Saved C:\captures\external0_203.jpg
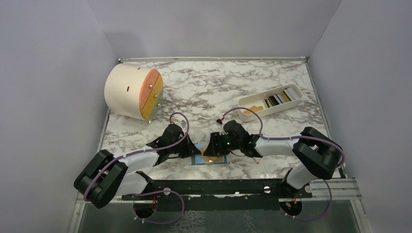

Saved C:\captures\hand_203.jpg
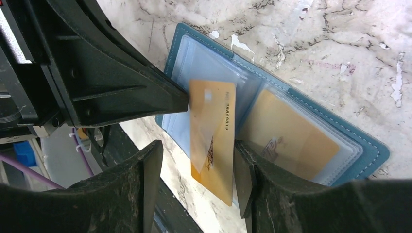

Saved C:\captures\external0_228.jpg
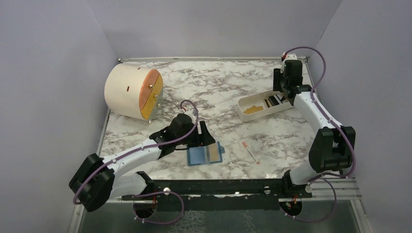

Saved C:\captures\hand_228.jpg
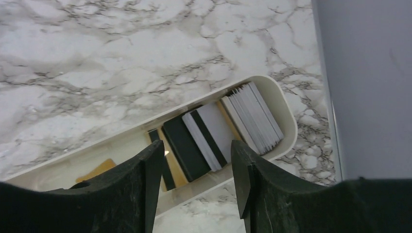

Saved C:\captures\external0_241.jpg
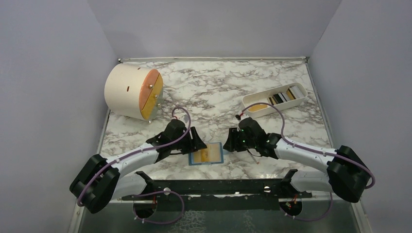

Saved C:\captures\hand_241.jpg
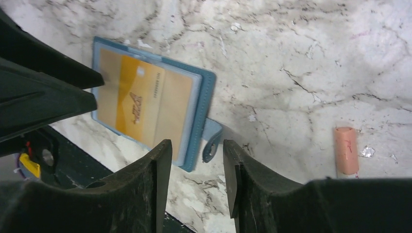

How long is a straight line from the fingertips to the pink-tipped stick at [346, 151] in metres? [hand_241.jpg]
around 0.099 meters
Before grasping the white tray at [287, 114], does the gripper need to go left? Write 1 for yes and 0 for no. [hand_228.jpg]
0
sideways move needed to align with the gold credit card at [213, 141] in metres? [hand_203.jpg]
right 0.011 meters
